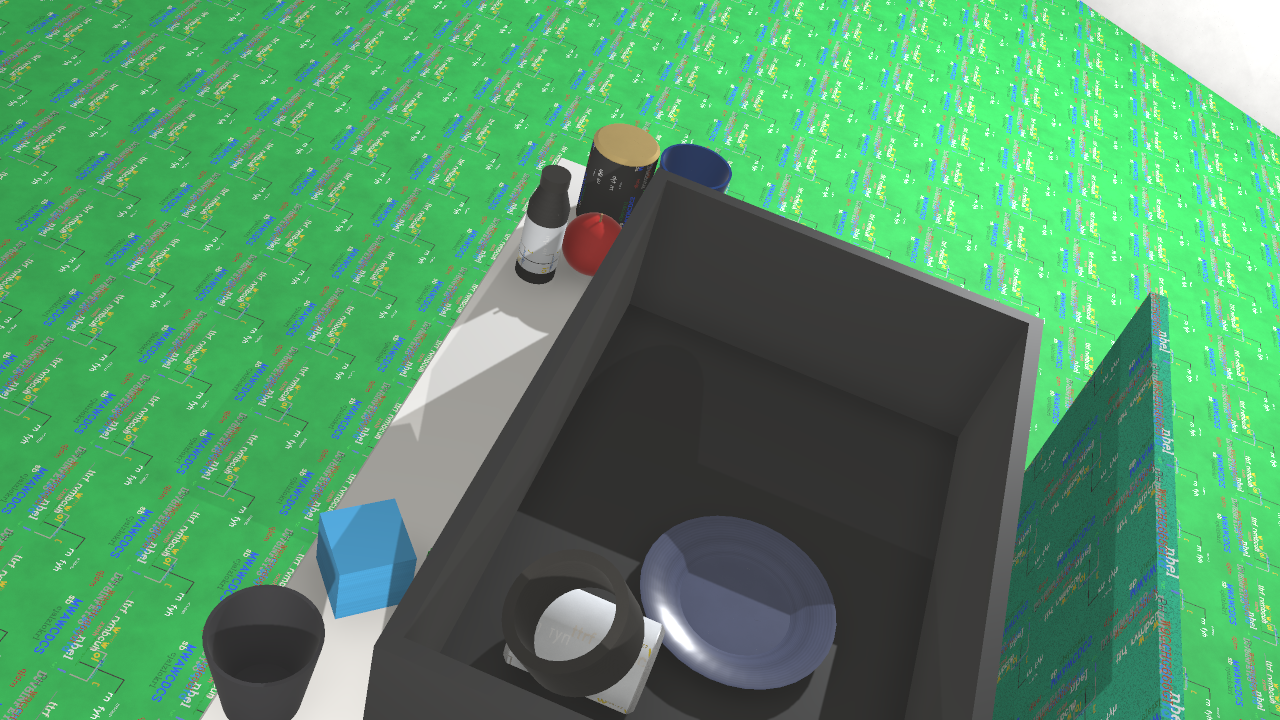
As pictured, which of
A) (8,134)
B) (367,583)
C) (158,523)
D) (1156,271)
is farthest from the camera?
(1156,271)

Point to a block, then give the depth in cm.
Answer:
(364, 557), 96.4 cm

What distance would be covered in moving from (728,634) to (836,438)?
28.1 cm

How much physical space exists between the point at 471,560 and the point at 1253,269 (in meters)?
2.425

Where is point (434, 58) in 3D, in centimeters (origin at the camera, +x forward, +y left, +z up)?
(265.4, 43.8, 64.2)

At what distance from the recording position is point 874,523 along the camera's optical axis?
118.9 centimetres

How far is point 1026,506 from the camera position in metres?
1.543

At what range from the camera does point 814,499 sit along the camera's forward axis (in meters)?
1.192

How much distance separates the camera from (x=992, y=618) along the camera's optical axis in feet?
3.026

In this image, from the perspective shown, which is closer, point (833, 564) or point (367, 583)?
point (367, 583)

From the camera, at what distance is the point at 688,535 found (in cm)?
111.0

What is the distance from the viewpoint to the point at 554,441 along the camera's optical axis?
3.832 feet

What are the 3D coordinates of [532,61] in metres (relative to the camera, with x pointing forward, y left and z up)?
(2.733, 0.236, 0.655)

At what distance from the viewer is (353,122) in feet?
7.990

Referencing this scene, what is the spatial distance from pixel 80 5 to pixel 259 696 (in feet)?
6.822

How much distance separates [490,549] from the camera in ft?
3.394

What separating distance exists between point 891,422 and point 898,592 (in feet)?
0.708

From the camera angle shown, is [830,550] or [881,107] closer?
[830,550]
